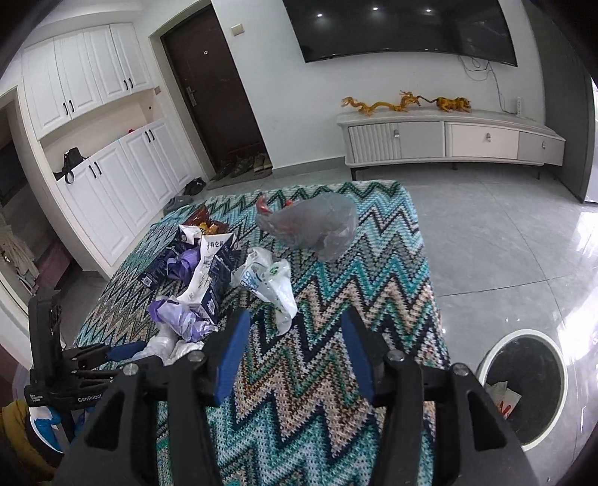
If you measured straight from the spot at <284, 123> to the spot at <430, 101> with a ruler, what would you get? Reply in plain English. Between the spot at <284, 123> and the spot at <430, 101>, the distance is 1.02 meters.
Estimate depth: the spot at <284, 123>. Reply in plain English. From the viewpoint of this photo, the spot at <284, 123> is 1.45 meters away.
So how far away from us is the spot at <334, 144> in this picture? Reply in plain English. The camera is separated from the spot at <334, 144> by 1.48 meters.
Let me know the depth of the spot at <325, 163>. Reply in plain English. The estimated depth of the spot at <325, 163> from the camera is 1.60 meters.
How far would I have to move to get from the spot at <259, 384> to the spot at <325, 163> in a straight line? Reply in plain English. As the crow flies, the spot at <259, 384> to the spot at <325, 163> is 1.63 meters.
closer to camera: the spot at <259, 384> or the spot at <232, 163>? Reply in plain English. Between the spot at <259, 384> and the spot at <232, 163>, the one that comes first in depth is the spot at <259, 384>.
